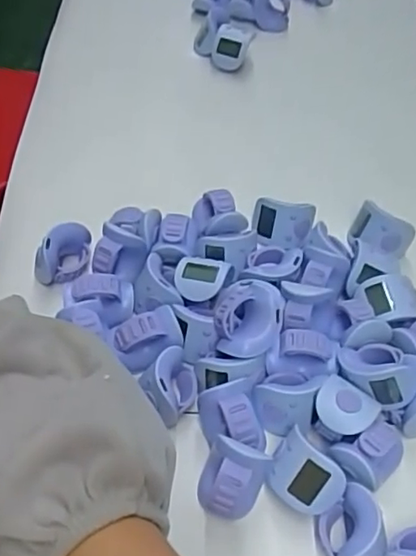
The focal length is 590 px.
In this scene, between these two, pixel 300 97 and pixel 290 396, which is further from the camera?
pixel 300 97

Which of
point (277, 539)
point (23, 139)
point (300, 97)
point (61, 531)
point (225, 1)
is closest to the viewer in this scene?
point (61, 531)

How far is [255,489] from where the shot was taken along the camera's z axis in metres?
0.288

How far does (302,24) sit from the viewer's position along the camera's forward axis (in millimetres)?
622

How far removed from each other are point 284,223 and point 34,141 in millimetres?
512

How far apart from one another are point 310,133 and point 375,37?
0.431 feet

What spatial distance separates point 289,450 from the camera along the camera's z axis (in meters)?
0.282

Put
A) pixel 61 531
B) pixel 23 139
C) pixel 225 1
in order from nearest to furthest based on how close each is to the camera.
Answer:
pixel 61 531 → pixel 225 1 → pixel 23 139

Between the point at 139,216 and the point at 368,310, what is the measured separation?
150mm

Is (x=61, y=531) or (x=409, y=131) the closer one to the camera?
(x=61, y=531)

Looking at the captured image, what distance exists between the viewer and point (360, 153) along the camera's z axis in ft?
2.455

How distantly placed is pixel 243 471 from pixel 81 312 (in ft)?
0.412

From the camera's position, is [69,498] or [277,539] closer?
[69,498]

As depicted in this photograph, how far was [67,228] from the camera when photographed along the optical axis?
366 mm

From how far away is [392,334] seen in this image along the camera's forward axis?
0.339 metres

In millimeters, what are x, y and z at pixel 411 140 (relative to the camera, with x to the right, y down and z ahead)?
(238, -158, 730)

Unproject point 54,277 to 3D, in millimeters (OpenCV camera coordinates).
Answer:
(-96, 0, 362)

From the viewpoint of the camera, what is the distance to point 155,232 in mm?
381

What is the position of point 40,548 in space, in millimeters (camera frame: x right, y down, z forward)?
(-58, 93, 190)

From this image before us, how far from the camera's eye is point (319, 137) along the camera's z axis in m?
0.745

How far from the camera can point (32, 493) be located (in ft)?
0.640

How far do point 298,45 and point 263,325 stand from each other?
412 mm

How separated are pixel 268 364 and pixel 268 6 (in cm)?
38.4
